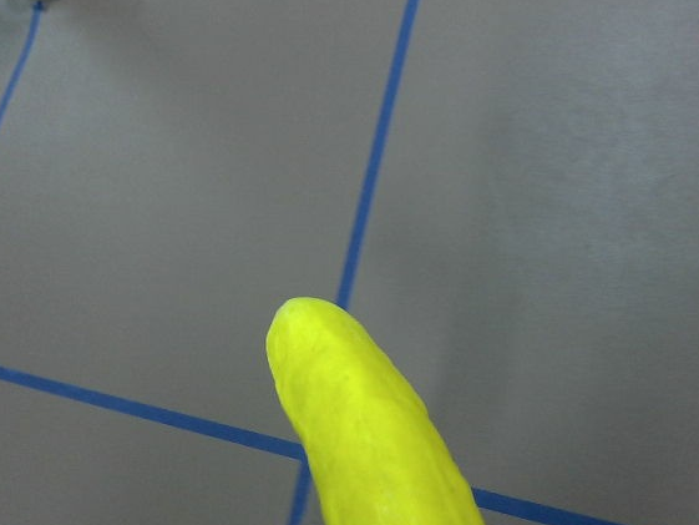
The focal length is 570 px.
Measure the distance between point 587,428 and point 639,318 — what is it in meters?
0.073

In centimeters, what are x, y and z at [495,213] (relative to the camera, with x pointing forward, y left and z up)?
(39.3, -10.0, 3.3)

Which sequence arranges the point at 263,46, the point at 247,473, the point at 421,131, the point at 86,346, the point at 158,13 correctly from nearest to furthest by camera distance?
the point at 247,473 < the point at 421,131 < the point at 86,346 < the point at 263,46 < the point at 158,13

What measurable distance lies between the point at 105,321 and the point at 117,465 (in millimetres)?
119

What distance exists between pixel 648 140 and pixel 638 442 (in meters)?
0.192

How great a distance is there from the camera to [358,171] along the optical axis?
444 millimetres

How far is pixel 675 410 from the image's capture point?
31.7 cm

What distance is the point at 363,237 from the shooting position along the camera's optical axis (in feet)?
1.393

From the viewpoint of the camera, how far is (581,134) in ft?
1.277

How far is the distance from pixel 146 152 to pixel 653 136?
0.415 meters

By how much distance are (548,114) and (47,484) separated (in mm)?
471

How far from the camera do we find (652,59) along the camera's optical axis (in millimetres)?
388

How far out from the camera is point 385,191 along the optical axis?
1.411ft

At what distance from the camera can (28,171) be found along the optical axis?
0.573 meters

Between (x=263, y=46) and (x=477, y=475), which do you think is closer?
(x=477, y=475)

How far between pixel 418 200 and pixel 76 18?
17.32 inches

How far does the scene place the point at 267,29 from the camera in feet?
1.733

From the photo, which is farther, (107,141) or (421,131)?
(107,141)

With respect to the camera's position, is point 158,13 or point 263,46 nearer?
point 263,46

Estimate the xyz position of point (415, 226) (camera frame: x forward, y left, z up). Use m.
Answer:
(0.412, -0.048, 0.026)

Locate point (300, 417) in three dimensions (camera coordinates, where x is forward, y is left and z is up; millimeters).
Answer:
(188, 16, -51)

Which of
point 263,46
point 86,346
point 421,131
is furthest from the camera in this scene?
point 263,46

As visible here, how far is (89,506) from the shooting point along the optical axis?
1.424ft
